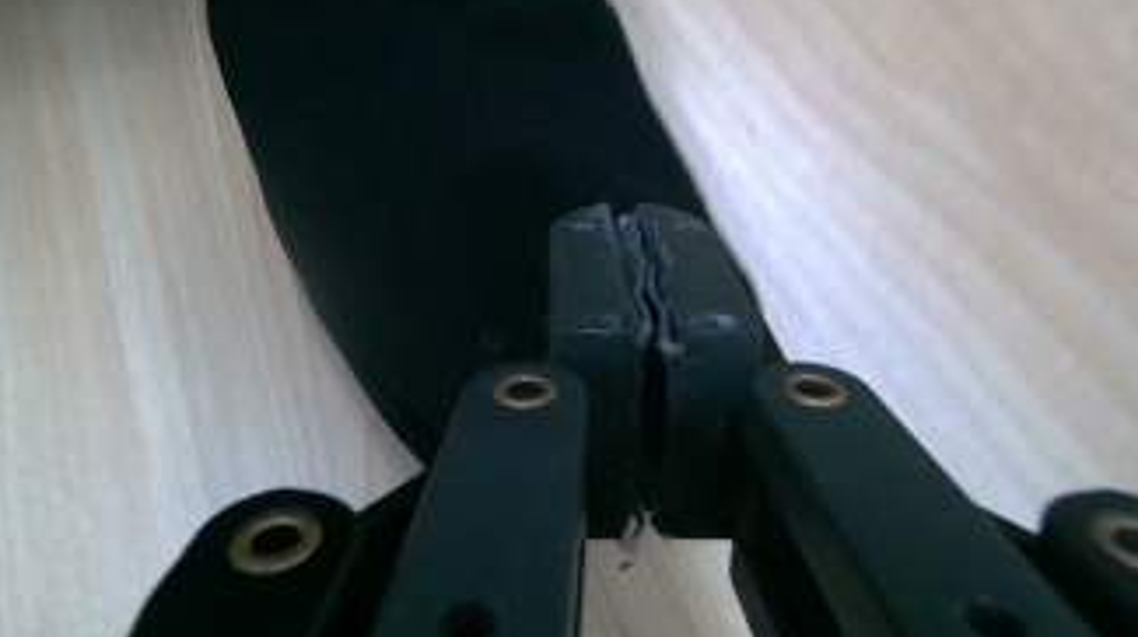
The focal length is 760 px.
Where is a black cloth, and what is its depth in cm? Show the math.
Position in the image: (446, 117)
Edge pixels: (268, 204), (618, 29)
Size in pixels = √((618 − 268)² + (204 − 29)²) = 391 px
True size ≈ 8.8 cm
Distance = focal length × true size ÷ size in pixels = 760 × 8.8 ÷ 391 = 17.1 cm
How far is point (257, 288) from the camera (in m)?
0.17
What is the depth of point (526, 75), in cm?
17.2
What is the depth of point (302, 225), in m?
0.16
